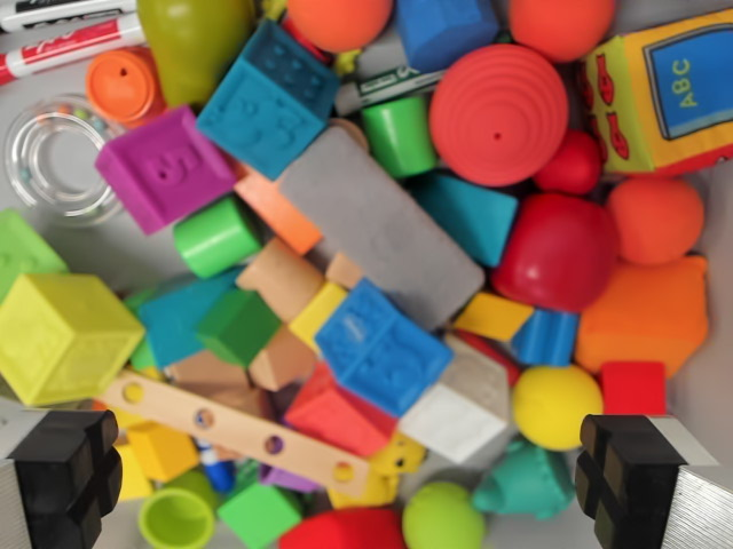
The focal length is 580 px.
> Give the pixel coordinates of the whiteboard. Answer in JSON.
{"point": null}
> If I'm looking through this camera, how far away is the spot at pixel (x=557, y=413) in cm? Answer in JSON.
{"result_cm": 39.3}
> Could you estimate how far the bin located at (x=70, y=235) is from the camera in cm? Answer in JSON.
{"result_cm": 41.7}
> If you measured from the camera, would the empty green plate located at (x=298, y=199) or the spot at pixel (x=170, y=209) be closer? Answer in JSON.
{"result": null}
